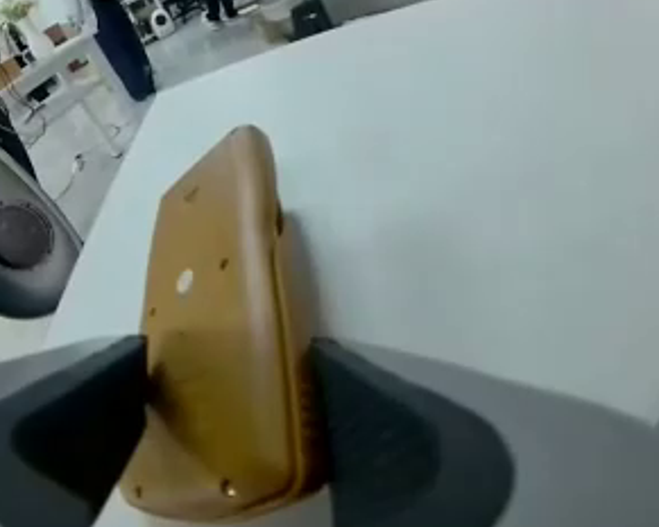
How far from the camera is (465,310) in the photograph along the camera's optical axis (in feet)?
0.448

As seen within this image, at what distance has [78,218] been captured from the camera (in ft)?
5.190

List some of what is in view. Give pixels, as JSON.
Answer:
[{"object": "calculator", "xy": [225, 329]}]

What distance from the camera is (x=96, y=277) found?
18.6 cm

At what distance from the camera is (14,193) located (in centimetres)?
52.1

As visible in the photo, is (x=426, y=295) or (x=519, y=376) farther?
(x=426, y=295)

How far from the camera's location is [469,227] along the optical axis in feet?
0.513

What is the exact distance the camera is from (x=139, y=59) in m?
2.145

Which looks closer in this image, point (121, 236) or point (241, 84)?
point (121, 236)

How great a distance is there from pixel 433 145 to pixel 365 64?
0.128m

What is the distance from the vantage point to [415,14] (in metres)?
0.302

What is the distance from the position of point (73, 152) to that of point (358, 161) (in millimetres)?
2841

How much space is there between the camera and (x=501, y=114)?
0.192 m

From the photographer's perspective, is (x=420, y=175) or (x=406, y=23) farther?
(x=406, y=23)

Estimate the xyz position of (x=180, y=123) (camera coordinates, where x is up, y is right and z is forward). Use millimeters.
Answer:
(130, -138, 282)

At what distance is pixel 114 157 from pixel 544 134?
2.384 metres

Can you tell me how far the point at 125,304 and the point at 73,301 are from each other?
1.75 inches

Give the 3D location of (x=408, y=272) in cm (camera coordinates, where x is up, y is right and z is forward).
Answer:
(-0.4, 3.4, 15.2)
